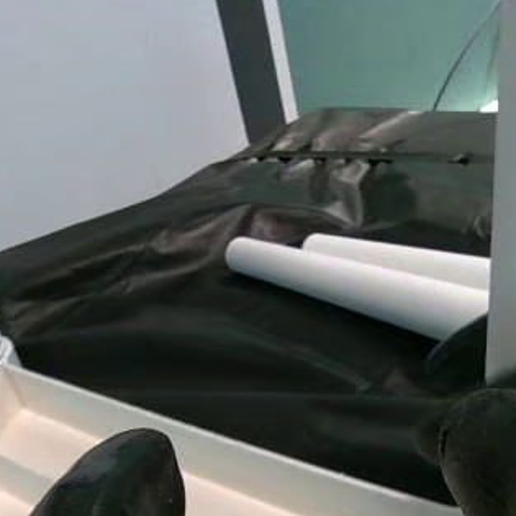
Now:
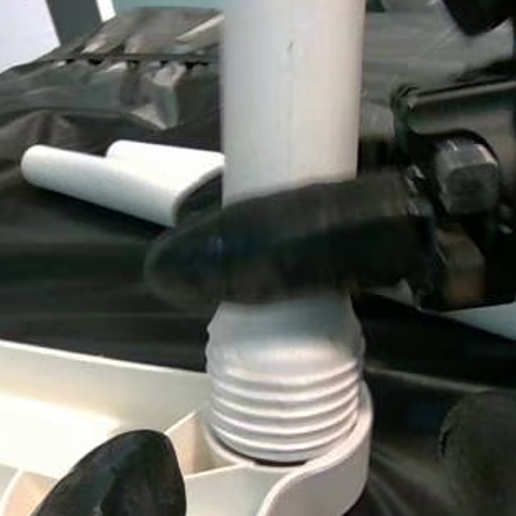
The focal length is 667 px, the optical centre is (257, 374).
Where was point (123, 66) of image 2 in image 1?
[311, 163]
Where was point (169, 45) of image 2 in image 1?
[353, 143]
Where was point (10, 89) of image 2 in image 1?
[214, 186]
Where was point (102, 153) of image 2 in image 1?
[299, 245]
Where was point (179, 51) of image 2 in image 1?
[362, 149]
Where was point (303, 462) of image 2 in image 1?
out of view
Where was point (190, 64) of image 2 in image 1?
[374, 162]
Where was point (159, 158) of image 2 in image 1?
[352, 250]
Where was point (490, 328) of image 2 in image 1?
out of view
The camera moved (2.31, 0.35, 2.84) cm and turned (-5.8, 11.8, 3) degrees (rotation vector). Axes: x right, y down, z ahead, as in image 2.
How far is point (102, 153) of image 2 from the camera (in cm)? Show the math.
In image 1: (299, 245)
Lens distortion: small
With the camera's turn undone = (299, 245) rotated by (5.8, -11.8, -3) degrees = (151, 173)
Shift in x = 151 - 102 = 49 px
Pixels from centre = 151 - 257 = -106 px
Depth = (focal length · move right - pixels from centre · move ahead) / shift = (667 · 2.31 - (-106) · 2.84) / 49 = (1540.77 - (-301.04)) / 49 = 1841.81 / 49 = 37.6 cm
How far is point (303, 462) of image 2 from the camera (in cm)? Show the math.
In image 1: out of view, so can't triangulate
Depth by eye ≈ 19.1 cm
